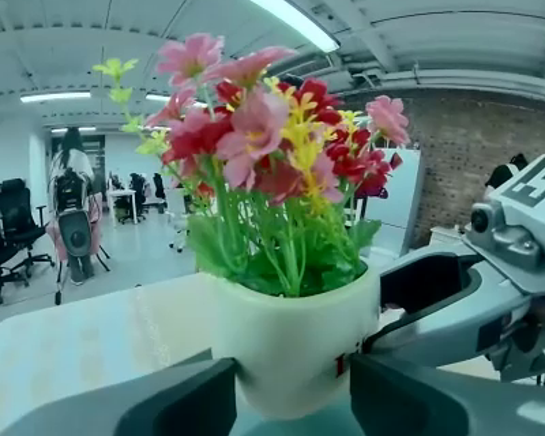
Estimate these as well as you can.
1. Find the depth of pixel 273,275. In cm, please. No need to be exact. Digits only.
10
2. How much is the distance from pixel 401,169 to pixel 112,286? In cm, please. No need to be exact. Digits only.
322
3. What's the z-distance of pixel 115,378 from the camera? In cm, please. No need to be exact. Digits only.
16
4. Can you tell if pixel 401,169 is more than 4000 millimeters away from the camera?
No.
